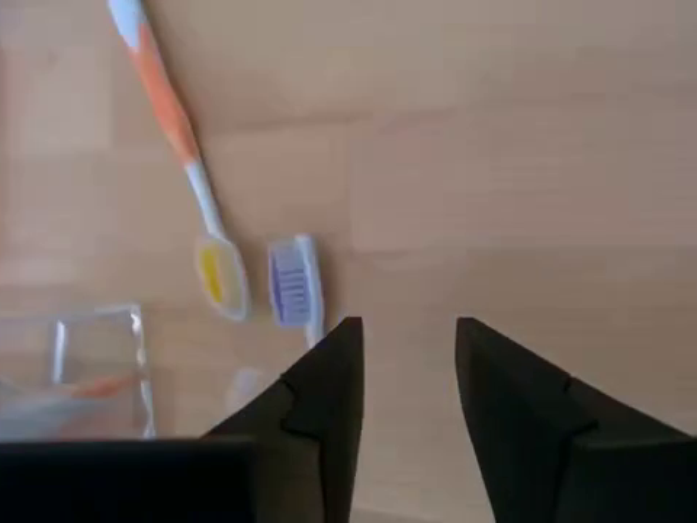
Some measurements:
1. Depth reading at the point at (337,111)?
Approx. 17.0 centimeters.
2. Where along the depth axis is the purple-bristled toothbrush seen at (295,279), counting from the camera?
Approx. 17.6 centimeters.
3. Please tell me the depth of the point at (373,53) as seen from the camera.
Approx. 16.5 centimeters.
4. Quick one: depth of the point at (588,472)?
Approx. 5.4 centimeters.
5. Can you tell how far the point at (359,420) is from the camera?
Approx. 9.1 centimeters.
6. Find the depth of the point at (331,170).
Approx. 17.2 centimeters.
7. Tell me the distance from the viewpoint to the point at (251,179).
Approx. 18.3 centimeters.
8. Looking at this photo, what's the depth of the point at (649,209)?
Approx. 13.7 centimeters.
